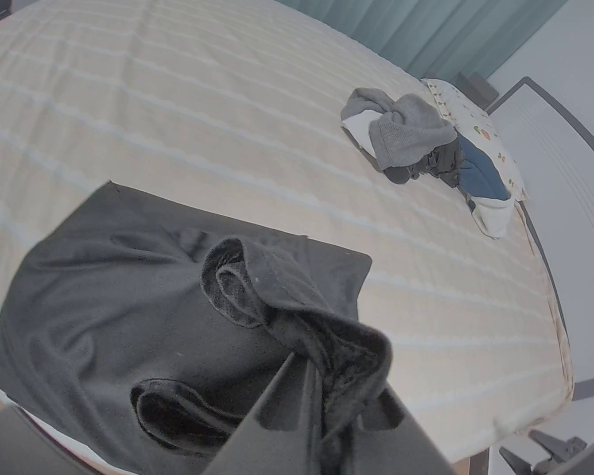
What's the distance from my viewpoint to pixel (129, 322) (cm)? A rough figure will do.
14 cm.

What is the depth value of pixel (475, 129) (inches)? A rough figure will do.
25 in.

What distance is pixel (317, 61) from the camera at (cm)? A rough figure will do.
52 cm.

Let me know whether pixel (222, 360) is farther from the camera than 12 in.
No.

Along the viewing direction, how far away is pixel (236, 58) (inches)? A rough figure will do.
15 in.

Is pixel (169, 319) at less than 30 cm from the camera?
Yes.

